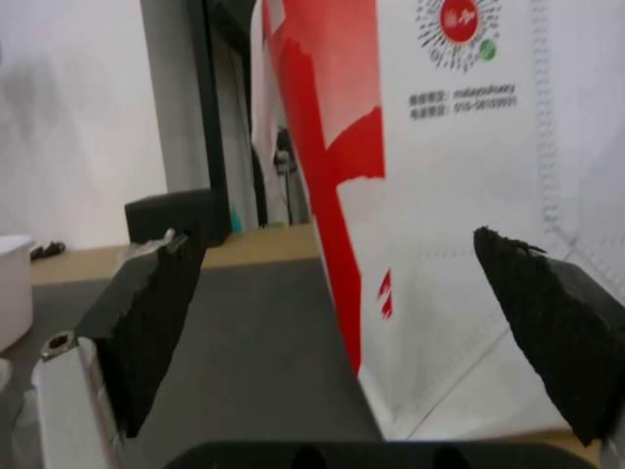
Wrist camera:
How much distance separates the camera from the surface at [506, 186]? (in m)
Around 0.177 meters.
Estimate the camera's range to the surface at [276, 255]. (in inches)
Around 25.0 inches.
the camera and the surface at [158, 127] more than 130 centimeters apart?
No.
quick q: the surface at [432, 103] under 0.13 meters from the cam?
No.
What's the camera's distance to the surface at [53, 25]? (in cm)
Around 78.9 centimeters.
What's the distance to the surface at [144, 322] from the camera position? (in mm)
Around 85 millimeters.
